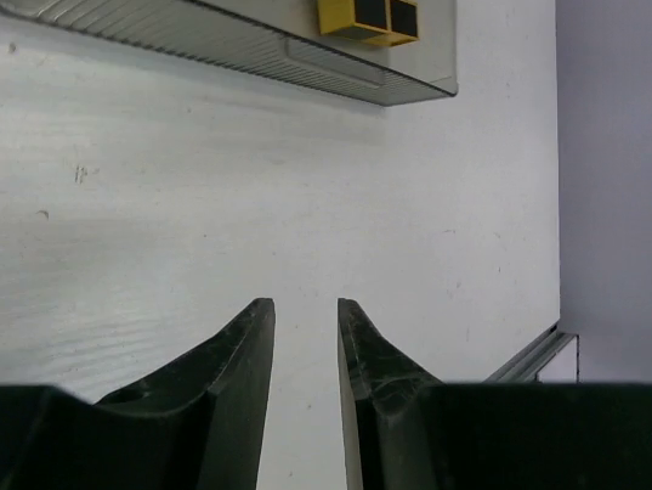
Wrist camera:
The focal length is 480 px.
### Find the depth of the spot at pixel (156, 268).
0.199 m.

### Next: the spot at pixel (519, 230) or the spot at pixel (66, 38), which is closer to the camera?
Looks like the spot at pixel (66, 38).

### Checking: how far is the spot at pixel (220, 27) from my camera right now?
I'd estimate 0.176 m.

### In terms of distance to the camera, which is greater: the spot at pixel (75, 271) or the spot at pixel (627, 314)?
The spot at pixel (627, 314) is further.

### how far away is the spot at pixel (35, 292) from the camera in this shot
About 0.164 m.

